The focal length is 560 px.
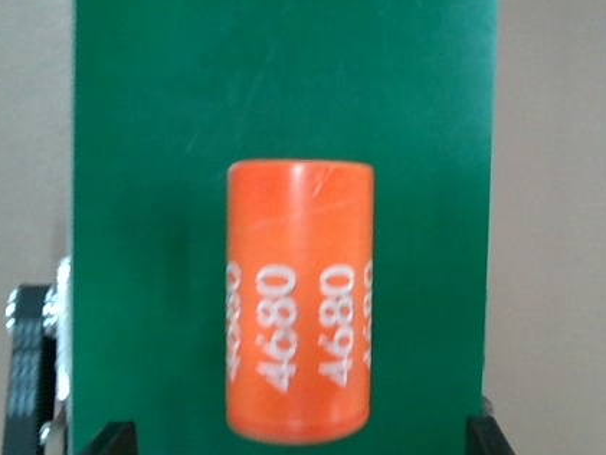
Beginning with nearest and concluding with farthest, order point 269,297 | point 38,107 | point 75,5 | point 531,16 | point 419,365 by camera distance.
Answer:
point 269,297, point 75,5, point 419,365, point 38,107, point 531,16

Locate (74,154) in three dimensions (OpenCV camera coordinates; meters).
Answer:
(-0.075, -0.024, 0.188)

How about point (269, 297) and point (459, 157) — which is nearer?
point (269, 297)

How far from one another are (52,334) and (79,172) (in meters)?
0.07

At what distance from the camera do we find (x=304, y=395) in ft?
0.51

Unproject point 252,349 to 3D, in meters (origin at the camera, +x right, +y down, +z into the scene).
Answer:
(-0.014, 0.034, 0.157)

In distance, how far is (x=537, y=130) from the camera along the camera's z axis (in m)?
0.29

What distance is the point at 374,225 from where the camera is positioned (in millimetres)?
202

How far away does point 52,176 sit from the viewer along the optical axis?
0.25 meters

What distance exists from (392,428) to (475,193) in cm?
9.3

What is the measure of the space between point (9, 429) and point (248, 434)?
104mm

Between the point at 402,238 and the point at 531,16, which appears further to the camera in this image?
the point at 531,16

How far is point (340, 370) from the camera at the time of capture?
0.520 ft

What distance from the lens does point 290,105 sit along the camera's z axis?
19.6 cm

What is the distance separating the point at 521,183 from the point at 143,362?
0.21 metres

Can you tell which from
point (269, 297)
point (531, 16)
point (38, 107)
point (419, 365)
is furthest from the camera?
point (531, 16)

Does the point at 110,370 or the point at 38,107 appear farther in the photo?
the point at 38,107

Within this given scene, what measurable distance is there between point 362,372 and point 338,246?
41 mm

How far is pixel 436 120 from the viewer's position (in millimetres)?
202

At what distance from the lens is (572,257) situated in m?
0.30

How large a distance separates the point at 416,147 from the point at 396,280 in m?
0.05

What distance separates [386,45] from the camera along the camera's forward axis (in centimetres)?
20.0

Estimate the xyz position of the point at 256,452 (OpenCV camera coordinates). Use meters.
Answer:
(-0.016, 0.080, 0.201)
